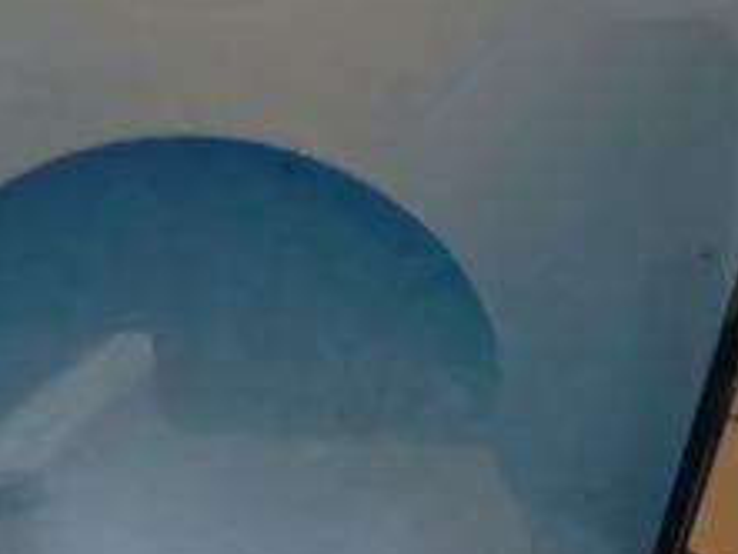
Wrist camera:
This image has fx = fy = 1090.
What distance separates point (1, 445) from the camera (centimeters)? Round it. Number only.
8
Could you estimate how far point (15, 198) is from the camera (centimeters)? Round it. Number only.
7
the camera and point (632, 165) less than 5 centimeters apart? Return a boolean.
False
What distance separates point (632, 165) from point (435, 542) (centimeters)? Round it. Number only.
3
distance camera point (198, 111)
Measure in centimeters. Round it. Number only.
7
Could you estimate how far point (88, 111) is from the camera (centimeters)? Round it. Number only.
7
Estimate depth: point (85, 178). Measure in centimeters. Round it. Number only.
7
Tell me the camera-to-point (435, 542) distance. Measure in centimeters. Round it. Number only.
9
